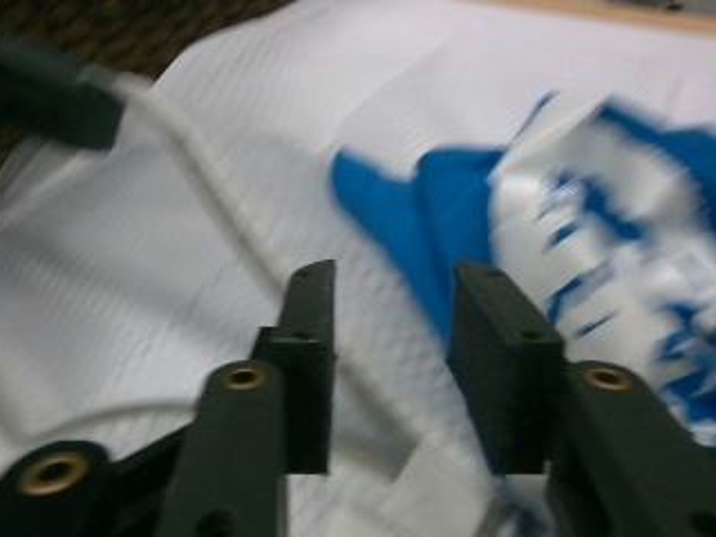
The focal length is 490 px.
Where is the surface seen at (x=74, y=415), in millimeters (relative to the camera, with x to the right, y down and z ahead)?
(-99, 51, 169)

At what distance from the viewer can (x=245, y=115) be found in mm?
294

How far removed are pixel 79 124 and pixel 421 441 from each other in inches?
5.73

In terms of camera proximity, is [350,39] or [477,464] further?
[350,39]

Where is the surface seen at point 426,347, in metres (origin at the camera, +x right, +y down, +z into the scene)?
(0.025, 0.029, 0.179)

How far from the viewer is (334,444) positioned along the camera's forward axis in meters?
0.156

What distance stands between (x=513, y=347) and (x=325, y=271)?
0.139ft

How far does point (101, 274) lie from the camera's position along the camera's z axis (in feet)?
0.686

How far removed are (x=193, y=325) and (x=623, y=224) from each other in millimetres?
152

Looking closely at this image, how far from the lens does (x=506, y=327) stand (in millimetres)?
77

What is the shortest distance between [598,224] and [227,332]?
5.24 inches

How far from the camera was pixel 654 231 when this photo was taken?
0.136m

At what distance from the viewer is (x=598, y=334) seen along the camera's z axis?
114mm

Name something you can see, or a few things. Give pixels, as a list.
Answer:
- mesh (159, 258)
- blurred blue cloth (663, 258)

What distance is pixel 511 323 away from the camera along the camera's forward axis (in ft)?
0.256

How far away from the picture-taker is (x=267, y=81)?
323 mm

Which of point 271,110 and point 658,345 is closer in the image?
point 658,345

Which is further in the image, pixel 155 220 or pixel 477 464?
pixel 155 220
